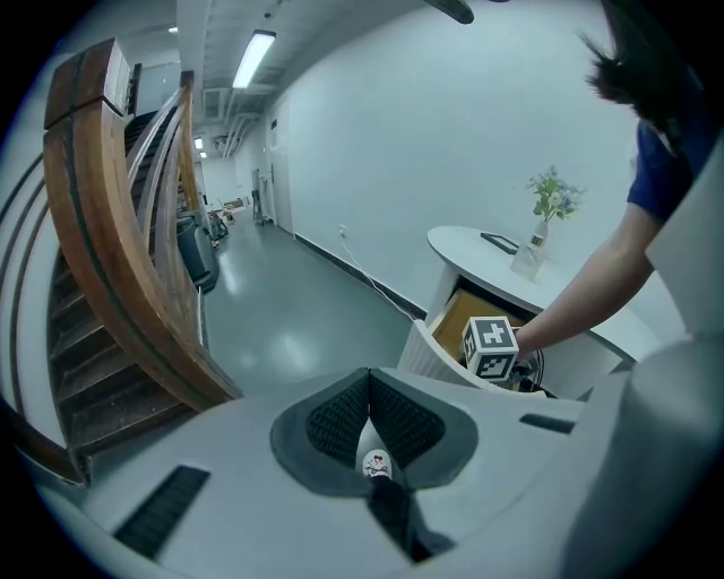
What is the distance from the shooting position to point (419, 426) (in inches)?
2.47

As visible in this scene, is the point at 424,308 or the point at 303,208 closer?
the point at 424,308

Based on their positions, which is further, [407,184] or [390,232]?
[390,232]

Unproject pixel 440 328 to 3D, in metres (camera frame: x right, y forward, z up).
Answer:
(0.203, 0.432, -0.112)

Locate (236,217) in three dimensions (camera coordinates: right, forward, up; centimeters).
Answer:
(-336.9, 371.0, 182.9)

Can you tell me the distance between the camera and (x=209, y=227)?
2.065 m

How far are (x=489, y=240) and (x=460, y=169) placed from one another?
452 millimetres

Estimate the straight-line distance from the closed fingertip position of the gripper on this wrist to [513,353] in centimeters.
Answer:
23.4

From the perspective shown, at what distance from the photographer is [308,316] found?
4.022 feet

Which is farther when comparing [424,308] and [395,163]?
[424,308]

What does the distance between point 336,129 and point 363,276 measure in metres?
1.329

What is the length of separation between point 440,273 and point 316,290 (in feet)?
3.383

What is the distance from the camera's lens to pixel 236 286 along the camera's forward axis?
1420mm

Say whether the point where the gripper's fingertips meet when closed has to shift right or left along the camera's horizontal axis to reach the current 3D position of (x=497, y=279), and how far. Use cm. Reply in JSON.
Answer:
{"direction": "right", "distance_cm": 26.2}

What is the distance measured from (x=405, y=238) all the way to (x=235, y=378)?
1345 mm

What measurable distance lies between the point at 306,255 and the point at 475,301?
197.0 cm

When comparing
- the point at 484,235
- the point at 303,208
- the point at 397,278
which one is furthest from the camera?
the point at 303,208

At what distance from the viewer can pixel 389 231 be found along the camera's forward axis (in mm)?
1169

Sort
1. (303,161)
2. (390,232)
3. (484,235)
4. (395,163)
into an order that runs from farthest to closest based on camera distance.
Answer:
1. (303,161)
2. (390,232)
3. (395,163)
4. (484,235)

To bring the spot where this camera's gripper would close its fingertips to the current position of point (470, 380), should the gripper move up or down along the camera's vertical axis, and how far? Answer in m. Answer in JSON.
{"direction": "down", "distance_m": 0.074}

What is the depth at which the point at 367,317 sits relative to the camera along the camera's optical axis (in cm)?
126.4

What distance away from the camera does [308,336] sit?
1.075m

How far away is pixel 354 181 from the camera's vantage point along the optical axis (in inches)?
48.20

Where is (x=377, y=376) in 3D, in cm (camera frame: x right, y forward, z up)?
(0.7, 9.4, -5.3)

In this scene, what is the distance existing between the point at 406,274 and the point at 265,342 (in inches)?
42.07

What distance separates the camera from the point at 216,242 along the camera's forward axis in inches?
80.53

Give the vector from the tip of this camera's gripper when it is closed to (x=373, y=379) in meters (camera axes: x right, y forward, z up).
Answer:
(-0.003, -0.015, -0.002)
